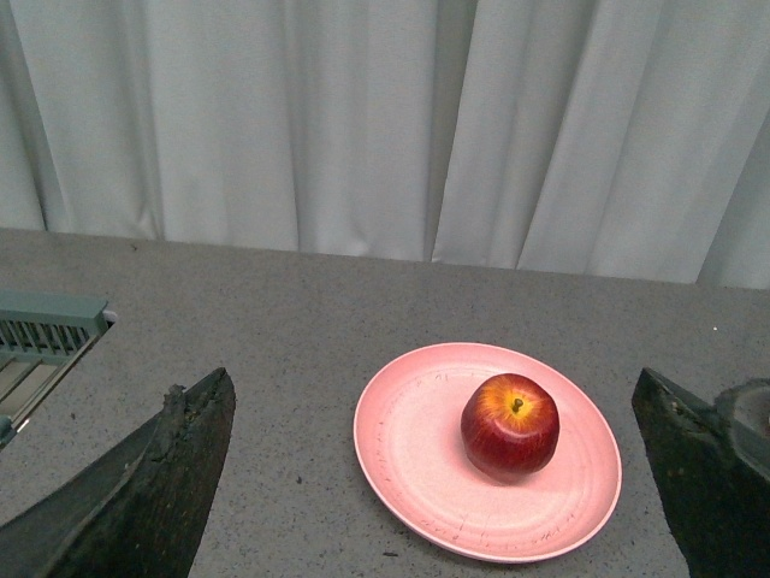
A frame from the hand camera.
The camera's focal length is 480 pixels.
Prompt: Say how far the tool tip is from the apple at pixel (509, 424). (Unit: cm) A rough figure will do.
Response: 29 cm

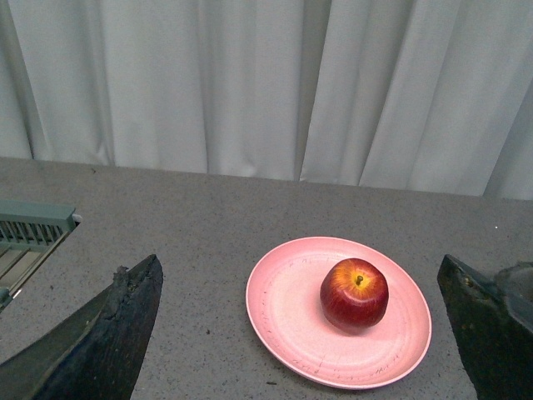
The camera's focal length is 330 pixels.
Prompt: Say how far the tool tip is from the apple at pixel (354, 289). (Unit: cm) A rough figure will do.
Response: 29 cm

